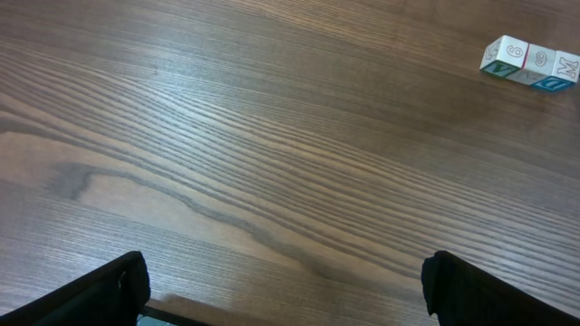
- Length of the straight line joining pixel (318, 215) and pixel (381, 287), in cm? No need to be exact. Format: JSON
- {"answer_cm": 10}
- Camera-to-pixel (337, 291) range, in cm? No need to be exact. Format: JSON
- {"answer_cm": 32}
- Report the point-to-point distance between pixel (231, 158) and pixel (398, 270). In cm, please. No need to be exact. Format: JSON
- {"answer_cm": 22}
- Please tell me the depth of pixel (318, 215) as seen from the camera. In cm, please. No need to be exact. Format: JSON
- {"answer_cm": 33}
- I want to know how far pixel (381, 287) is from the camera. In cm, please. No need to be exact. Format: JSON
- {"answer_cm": 32}
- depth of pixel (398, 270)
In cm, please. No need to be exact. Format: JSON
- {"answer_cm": 32}
